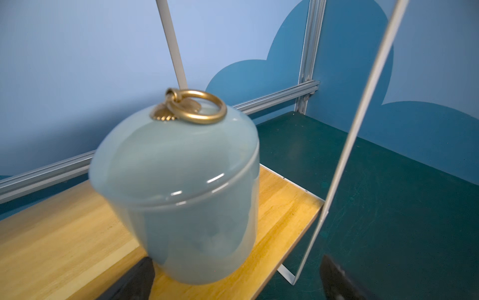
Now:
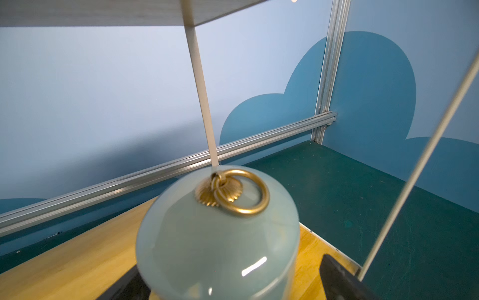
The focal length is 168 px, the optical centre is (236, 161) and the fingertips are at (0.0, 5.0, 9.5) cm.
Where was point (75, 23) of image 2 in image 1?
out of view
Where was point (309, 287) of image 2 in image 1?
[279, 220]
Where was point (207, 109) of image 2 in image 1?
[181, 69]
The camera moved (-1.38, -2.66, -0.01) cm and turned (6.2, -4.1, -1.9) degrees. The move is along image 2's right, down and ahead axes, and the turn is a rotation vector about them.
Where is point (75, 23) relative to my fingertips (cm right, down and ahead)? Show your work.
Same point in image 1: out of view, so can't triangulate
Depth ≈ 12.0 cm
Right of the camera ≈ -11.5 cm
Down from the camera ≈ -9.2 cm
Offset = (right, down, depth) - fingertips = (-11.5, -9.2, 12.0) - (0.0, 5.0, 9.5) = (-11.5, -14.2, 2.5) cm
Between the fingers? no
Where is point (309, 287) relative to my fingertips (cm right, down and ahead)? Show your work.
Same point in image 1: (279, 220)
Lens distortion: small, but non-square pixels can throw off triangulation
Depth ≈ 12.3 cm
Right of the camera ≈ 5.4 cm
Down from the camera ≈ 8.6 cm
Offset = (right, down, depth) - fingertips = (5.4, 8.6, 12.3) - (0.0, 5.0, 9.5) = (5.4, 3.6, 2.8) cm
Between the fingers? no
